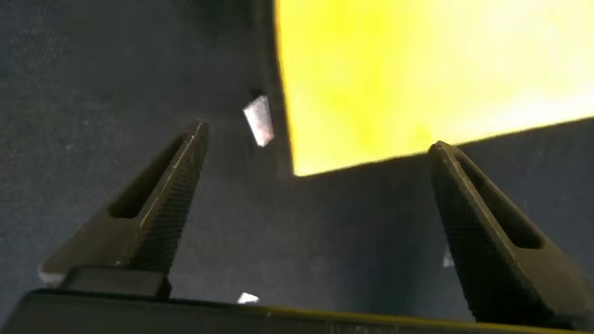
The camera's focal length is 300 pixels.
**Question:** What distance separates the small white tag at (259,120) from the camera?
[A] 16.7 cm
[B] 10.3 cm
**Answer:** [A]

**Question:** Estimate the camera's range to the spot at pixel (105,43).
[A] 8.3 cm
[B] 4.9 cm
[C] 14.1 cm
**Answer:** [C]

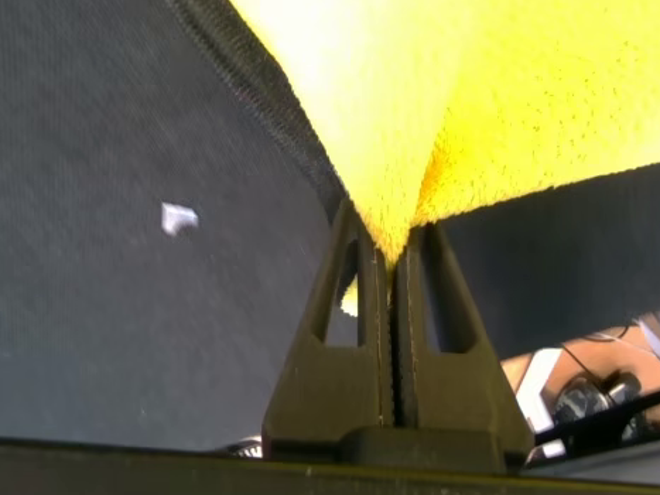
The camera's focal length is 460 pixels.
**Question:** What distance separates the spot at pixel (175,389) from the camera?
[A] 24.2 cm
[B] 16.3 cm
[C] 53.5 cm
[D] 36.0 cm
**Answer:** [A]

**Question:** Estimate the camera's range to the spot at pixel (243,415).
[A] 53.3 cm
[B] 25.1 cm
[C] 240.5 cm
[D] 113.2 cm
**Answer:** [B]

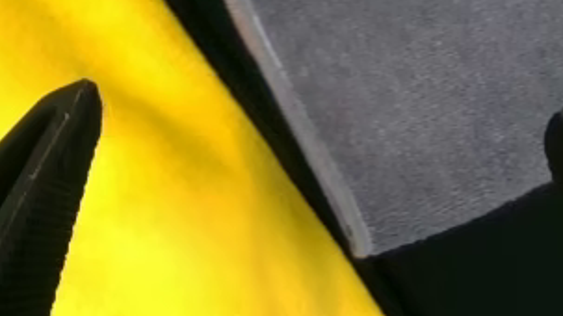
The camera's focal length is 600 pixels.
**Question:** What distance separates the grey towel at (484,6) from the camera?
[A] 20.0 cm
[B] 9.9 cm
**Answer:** [A]

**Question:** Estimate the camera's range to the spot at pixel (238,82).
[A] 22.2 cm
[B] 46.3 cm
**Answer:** [A]

